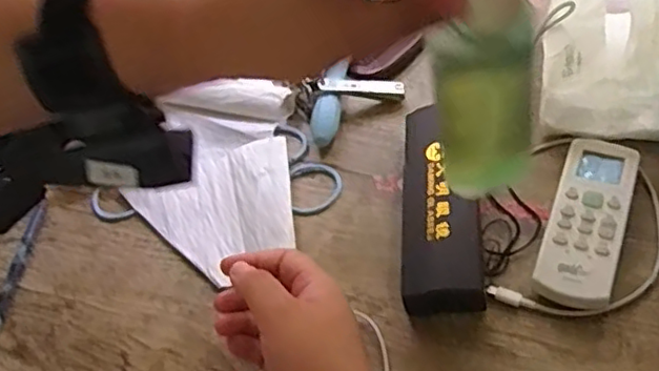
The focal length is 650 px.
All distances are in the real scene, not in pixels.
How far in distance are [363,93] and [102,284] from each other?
0.253 m

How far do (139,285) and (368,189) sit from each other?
18.5 cm

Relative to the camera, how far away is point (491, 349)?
16.16 inches

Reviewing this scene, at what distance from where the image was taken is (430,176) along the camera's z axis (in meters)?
0.458

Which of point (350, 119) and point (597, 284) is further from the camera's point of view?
point (350, 119)

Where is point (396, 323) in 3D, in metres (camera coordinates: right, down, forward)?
(0.046, 0.092, 0.432)

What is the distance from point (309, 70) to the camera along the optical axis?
0.950ft

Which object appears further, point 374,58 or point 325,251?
point 374,58

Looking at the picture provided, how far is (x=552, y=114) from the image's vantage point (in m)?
0.475

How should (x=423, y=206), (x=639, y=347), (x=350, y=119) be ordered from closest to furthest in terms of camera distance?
(x=639, y=347) < (x=423, y=206) < (x=350, y=119)

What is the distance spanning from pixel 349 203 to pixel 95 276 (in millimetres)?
200

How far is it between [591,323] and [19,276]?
420mm

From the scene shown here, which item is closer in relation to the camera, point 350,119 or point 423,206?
point 423,206

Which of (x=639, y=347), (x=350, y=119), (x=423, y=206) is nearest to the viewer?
(x=639, y=347)

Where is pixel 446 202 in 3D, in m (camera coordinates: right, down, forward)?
(0.081, 0.011, 0.438)

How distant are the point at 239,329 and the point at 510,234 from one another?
197 millimetres

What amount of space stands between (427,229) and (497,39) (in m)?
0.172

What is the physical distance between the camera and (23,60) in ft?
0.956

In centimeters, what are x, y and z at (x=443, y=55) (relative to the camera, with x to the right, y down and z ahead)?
(5.2, -5.9, 29.0)

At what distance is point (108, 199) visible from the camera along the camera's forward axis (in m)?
0.545

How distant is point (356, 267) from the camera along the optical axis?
0.464m

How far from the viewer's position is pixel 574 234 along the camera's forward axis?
423 mm

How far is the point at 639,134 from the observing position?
47.0 cm
